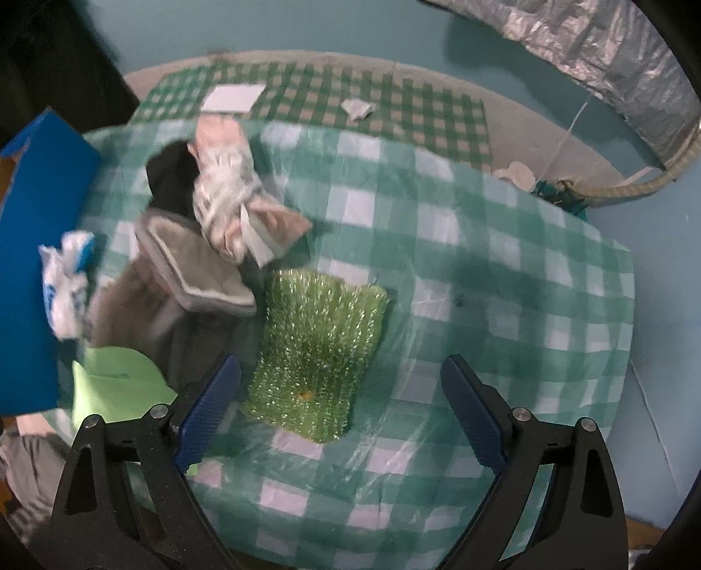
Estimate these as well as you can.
Someone sees this photo reflected in a mirror. Which half, left or right, should they look at to find the white paper near x=232, y=97?

right

If each half of the frame held a separate inventory, which half's inventory, right or left, would contain the white paper near x=232, y=97?

left

